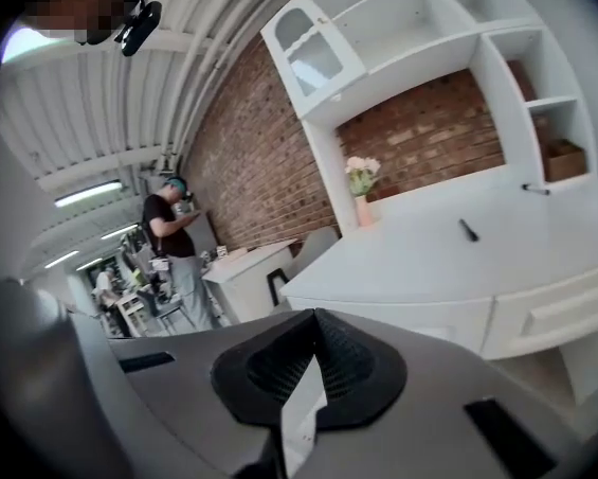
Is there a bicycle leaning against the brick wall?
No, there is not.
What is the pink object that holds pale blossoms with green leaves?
It is a flower vase.
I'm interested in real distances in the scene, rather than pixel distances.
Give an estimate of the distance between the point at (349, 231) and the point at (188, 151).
About 288.5 cm
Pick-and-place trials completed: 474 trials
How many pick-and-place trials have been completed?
474 trials
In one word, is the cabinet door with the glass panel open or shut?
Open
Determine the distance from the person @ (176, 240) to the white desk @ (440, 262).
About 146.3 cm
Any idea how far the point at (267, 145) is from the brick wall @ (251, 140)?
About 21.5 cm
